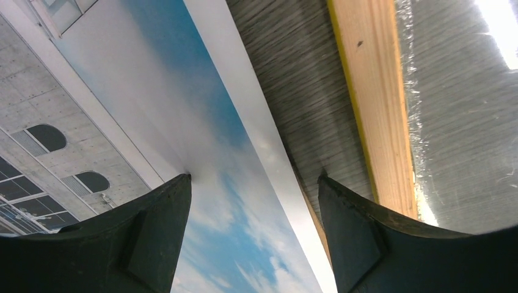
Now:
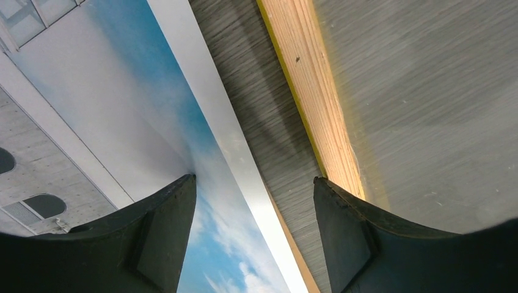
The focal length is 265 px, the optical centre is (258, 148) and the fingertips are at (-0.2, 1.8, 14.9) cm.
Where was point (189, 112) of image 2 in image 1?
[220, 103]
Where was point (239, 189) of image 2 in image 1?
[271, 186]
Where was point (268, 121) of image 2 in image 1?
[310, 114]
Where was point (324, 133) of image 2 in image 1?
[379, 135]
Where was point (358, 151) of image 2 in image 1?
[416, 156]
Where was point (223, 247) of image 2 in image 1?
[254, 240]
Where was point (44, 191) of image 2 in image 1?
[91, 169]
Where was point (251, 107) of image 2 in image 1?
[290, 99]
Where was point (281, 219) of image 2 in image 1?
[316, 219]
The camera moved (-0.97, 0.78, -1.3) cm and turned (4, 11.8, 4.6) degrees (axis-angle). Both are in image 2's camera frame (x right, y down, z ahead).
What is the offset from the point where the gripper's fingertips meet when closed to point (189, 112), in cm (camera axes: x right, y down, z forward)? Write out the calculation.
In image 1: (220, 103)
Lens distortion: small
Corrected for the turn = (220, 103) rotated by (-4, -11.8, -4.6) degrees = (159, 126)
Disparity in x = 159 - 189 = -30 px
Pixels from centre = 159 - 258 = -99 px
Depth = (focal length · move right - pixels from centre · move ahead) / disparity = (265 · (-0.97) - (-99) · (-1.3)) / (-30) = (-257.05 - 128.7) / (-30) = -385.75 / (-30) = 12.9 cm
Right of the camera = (x - centre x) · depth / focal length = (189 - 258) · 12.9 / 265 = -3.4 cm
Down from the camera = (y - centre y) · depth / focal length = (112 - 148) · 12.9 / 265 = -1.8 cm
From the fingertips = (right, down, depth) - fingertips = (-3.4, -1.8, 12.9) - (-0.2, 1.8, 14.9) = (-3.2, -3.6, -2.0) cm
If I closed now, would that point be between the fingertips? no
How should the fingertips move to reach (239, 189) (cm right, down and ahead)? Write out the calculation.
In image 1: (271, 186)
Lens distortion: small
Corrected for the turn = (271, 186) rotated by (-4, -11.8, -4.6) degrees = (220, 207)
Disparity in x = 220 - 239 = -19 px
Pixels from centre = 220 - 258 = -38 px
Depth = (focal length · move right - pixels from centre · move ahead) / disparity = (265 · (-0.97) - (-38) · (-1.3)) / (-19) = (-257.05 - 49.4) / (-19) = -306.45 / (-19) = 16.1 cm
Right of the camera = (x - centre x) · depth / focal length = (239 - 258) · 16.1 / 265 = -1.2 cm
Down from the camera = (y - centre y) · depth / focal length = (189 - 148) · 16.1 / 265 = 2.5 cm
From the fingertips = (right, down, depth) - fingertips = (-1.2, 2.5, 16.1) - (-0.2, 1.8, 14.9) = (-1.0, 0.7, 1.2) cm
If I closed now, would that point be between the fingertips? maybe
